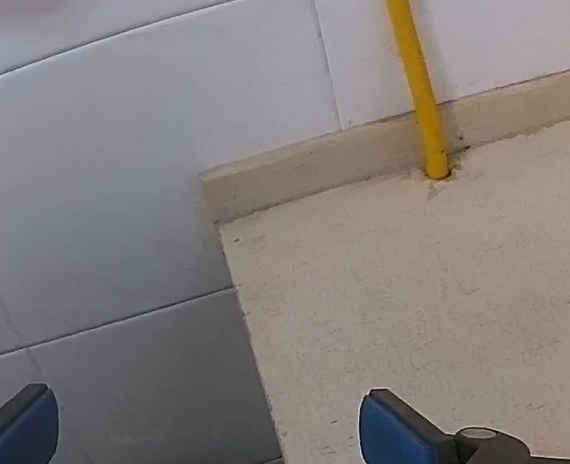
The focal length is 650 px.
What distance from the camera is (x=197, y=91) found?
48.2cm

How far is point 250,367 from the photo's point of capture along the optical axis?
2.070 ft

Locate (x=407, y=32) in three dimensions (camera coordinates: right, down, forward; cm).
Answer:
(9.5, -15.2, 47.5)

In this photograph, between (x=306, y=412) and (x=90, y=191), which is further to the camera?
(x=90, y=191)

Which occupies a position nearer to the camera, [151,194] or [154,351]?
[151,194]

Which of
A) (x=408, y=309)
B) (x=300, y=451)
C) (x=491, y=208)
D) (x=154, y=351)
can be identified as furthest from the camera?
(x=154, y=351)

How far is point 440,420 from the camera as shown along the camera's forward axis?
1.068 feet

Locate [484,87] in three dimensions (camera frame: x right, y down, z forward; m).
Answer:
(0.175, -0.126, 0.539)

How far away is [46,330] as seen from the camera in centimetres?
55.4

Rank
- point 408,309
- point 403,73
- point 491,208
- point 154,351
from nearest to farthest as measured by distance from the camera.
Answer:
point 408,309
point 491,208
point 403,73
point 154,351

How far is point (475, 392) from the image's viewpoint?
335 millimetres

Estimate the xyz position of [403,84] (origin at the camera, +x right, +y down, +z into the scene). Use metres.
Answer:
(0.099, -0.120, 0.519)

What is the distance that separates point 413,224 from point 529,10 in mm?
225

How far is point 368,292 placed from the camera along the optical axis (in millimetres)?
421

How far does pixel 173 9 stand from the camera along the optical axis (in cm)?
44.5

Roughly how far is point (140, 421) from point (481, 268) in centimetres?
39.1

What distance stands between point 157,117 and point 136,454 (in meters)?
0.373

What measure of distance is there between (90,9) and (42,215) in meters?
0.172

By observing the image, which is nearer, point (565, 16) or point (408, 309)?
point (408, 309)

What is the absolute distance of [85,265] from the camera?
0.533m

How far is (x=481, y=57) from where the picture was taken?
1.720 feet

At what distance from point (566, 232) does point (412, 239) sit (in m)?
0.113

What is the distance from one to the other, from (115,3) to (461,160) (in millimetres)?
302
